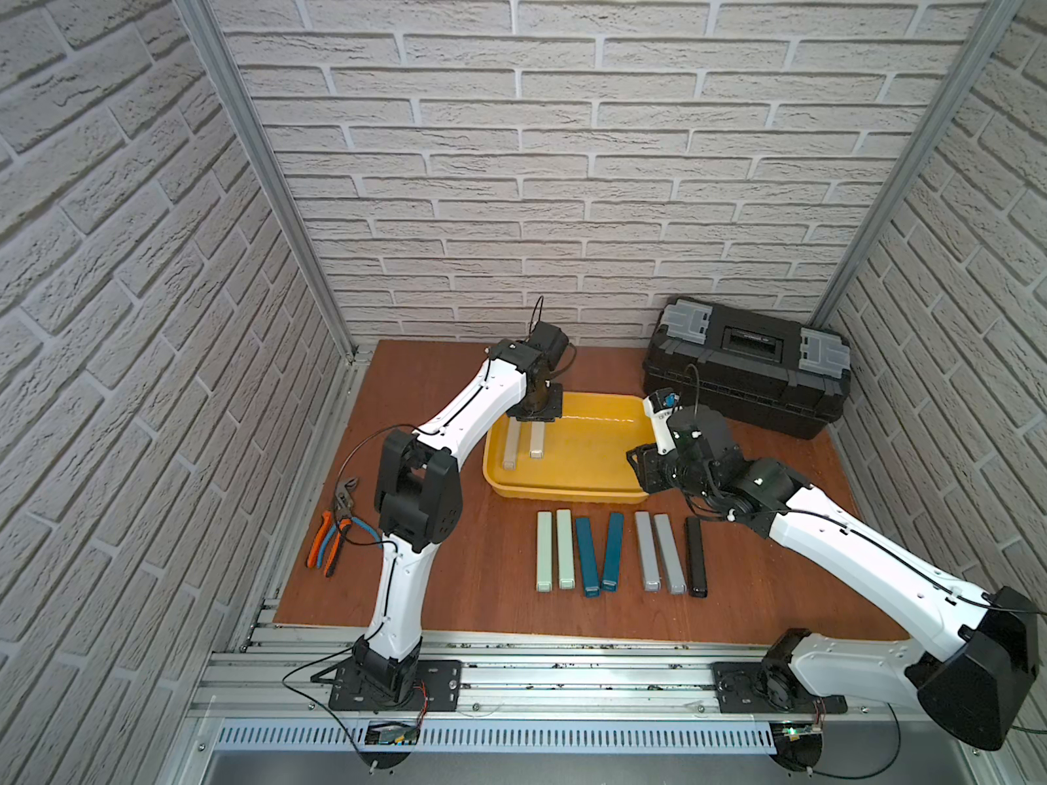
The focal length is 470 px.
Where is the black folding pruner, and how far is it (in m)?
(693, 526), 0.901 m
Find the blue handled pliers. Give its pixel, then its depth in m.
(342, 499), 0.946 m
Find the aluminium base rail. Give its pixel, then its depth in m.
(283, 689), 0.675 m
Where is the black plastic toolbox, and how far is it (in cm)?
(749, 367), 97.6 cm
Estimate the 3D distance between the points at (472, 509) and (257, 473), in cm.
40.6
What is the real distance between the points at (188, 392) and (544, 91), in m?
0.745
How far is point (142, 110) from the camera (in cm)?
62.3
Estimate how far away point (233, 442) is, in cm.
82.1
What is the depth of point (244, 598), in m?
0.865
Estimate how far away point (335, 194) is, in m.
0.953
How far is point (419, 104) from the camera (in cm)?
82.5
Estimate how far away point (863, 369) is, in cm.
102.8
